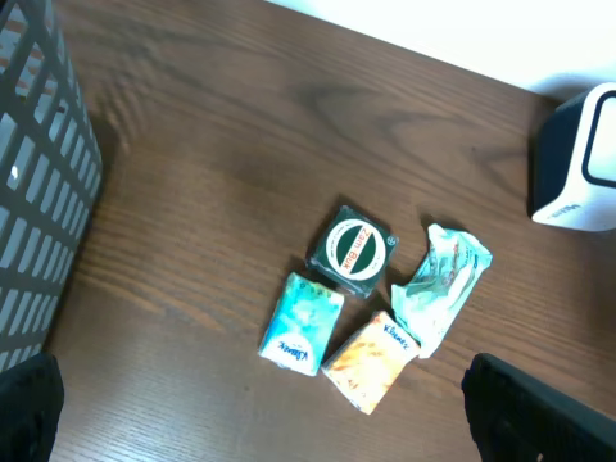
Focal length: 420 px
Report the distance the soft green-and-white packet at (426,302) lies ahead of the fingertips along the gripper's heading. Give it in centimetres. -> 22.8 centimetres.
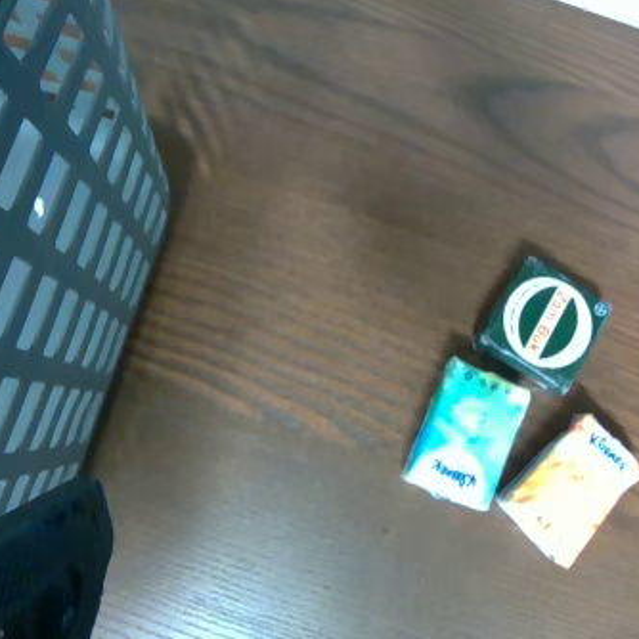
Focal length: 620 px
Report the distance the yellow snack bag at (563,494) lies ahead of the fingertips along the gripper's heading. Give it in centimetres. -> 19.6 centimetres.
